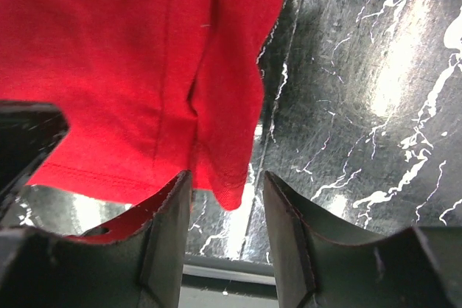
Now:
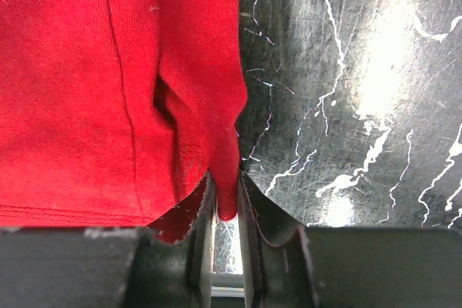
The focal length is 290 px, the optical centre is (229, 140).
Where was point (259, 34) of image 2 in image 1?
[333, 73]
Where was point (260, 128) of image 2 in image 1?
[317, 147]
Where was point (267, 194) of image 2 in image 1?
[312, 200]
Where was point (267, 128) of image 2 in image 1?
[323, 148]
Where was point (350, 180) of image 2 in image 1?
[384, 196]
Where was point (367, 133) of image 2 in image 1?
[406, 159]
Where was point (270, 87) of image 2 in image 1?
[333, 115]
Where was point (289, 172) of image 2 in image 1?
[334, 184]
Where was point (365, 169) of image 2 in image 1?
[399, 189]
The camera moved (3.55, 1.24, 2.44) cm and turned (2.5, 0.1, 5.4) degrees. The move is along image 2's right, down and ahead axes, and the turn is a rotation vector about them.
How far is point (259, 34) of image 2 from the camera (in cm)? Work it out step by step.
In image 1: (333, 73)
Lens distortion: small
With the camera's turn undone = (333, 73) rotated by (-2.5, -0.1, -5.4) degrees = (325, 77)
Parallax in x = 325 − 259 = 66 px
Pixels from centre = 325 − 229 = 96 px
Depth = (focal length × move right − pixels from centre × move ahead) ÷ parallax = (290 × 3.55 − 96 × 2.44) ÷ 66 = (1029.5 − 234.24) ÷ 66 = 795.26 ÷ 66 = 12.0 cm
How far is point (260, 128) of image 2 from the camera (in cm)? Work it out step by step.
In image 1: (317, 147)
Lens distortion: small
With the camera's turn undone = (317, 147) rotated by (-2.5, -0.1, -5.4) degrees = (317, 151)
Parallax in x = 317 − 260 = 57 px
Pixels from centre = 317 − 229 = 88 px
Depth = (focal length × move right − pixels from centre × move ahead) ÷ parallax = (290 × 3.55 − 88 × 2.44) ÷ 57 = (1029.5 − 214.72) ÷ 57 = 814.78 ÷ 57 = 14.3 cm
